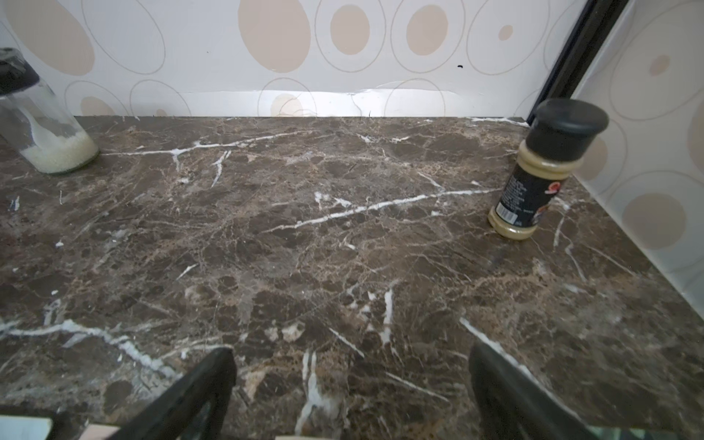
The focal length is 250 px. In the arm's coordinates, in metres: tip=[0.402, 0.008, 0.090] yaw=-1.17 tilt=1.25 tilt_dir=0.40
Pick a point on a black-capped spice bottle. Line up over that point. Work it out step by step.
Black-capped spice bottle: pixel (570, 121)
Where the gripper would land: (353, 404)
Offset right in the image ≈ 0.141 m
Offset up in the image ≈ 0.123 m
Image right, in the arm's axes = (cos(yaw), sin(yaw)) = (cos(-1.17), sin(-1.17)) = (0.390, -0.921)
Image up, in the arm's axes = (-sin(yaw), cos(yaw)) = (0.921, 0.390)
Move = offset right × image right + offset up × image up = 0.141 × (0.390, -0.921) + 0.123 × (0.921, 0.390) = (0.168, -0.082) m
Target = tip + move = (0.402, 0.008) + (0.168, -0.082) = (0.570, -0.074) m
Distance to move = √(0.168² + (-0.082)²) = 0.187 m
Lined up before the move (within 0.02 m)? 0.187 ≥ 0.02, so no
